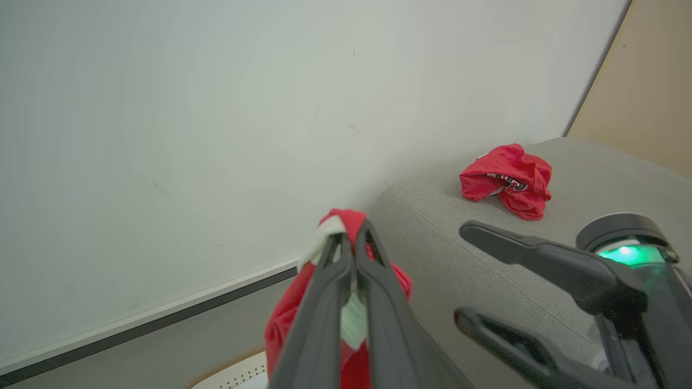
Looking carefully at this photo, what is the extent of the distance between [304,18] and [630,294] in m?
0.562

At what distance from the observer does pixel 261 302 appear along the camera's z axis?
2.387 feet

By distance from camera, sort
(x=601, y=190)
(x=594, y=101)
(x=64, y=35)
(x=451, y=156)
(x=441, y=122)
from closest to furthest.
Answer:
(x=64, y=35), (x=601, y=190), (x=441, y=122), (x=451, y=156), (x=594, y=101)

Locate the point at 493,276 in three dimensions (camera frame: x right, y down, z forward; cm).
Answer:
(24.8, 11.9, 44.5)

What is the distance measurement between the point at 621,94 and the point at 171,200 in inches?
66.13

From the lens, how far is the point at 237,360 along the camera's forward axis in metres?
0.459

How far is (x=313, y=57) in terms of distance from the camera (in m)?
0.516

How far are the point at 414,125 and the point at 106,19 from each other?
0.673 metres

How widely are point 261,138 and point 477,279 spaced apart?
0.490 m

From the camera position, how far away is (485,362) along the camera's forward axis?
0.458m

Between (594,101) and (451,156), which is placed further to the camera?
(594,101)

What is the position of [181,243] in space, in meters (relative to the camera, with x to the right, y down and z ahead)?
(-0.354, 0.080, 0.563)

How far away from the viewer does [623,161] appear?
0.776m

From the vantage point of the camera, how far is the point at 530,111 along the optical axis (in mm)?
1081

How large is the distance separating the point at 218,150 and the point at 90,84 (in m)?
0.202

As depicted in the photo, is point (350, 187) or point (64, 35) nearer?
point (64, 35)

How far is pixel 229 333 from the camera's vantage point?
64.6 cm

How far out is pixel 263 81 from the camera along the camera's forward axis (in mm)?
490

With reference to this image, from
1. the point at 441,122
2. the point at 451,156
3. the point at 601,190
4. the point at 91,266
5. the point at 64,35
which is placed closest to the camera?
the point at 64,35

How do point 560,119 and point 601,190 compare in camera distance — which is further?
point 560,119

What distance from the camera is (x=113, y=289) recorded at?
53.0cm

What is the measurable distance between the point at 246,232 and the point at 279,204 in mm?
103

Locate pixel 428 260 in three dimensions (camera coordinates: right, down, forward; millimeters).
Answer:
(164, 110, 531)
